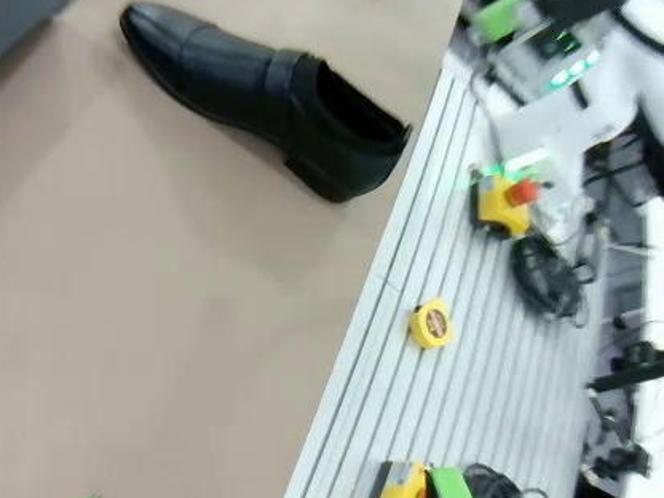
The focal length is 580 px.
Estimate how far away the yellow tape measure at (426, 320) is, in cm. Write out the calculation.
True size ≈ 6.0 cm
Edge pixels: (419, 305), (440, 346)
Size in pixels = √((440 - 419)² + (346 - 305)²) = 46 px
Distance = focal length · true size / size in pixels = 580 · 6.0 / 46 = 75.7 cm
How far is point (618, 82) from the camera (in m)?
0.695
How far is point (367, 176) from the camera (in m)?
0.479
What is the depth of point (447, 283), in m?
0.795
